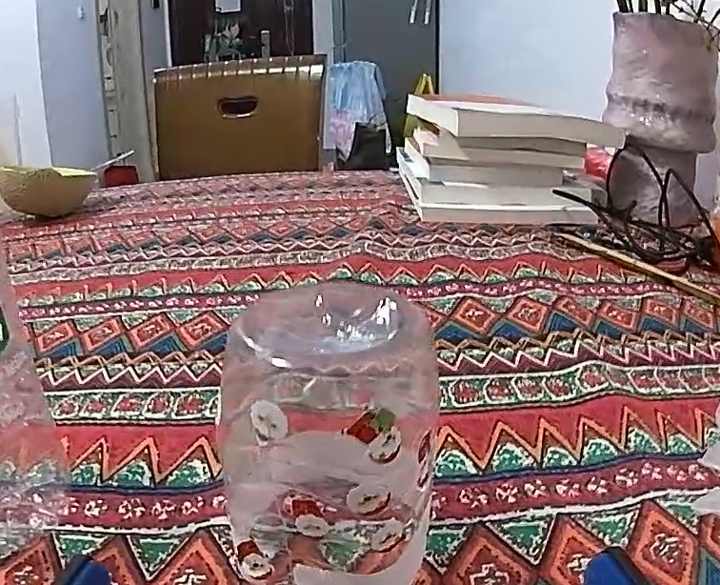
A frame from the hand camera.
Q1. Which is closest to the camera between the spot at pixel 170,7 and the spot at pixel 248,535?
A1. Between the spot at pixel 170,7 and the spot at pixel 248,535, the one more in the foreground is the spot at pixel 248,535.

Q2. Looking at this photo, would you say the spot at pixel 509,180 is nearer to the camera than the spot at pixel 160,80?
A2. Yes

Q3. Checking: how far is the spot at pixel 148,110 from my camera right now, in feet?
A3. Measured from the camera, the spot at pixel 148,110 is 13.6ft away.

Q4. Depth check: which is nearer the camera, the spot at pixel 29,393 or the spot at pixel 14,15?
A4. Between the spot at pixel 14,15 and the spot at pixel 29,393, the nearer to the camera turns out to be the spot at pixel 29,393.

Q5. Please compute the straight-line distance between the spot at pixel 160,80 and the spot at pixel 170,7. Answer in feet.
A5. Straight-line distance, the spot at pixel 160,80 to the spot at pixel 170,7: 12.5ft.

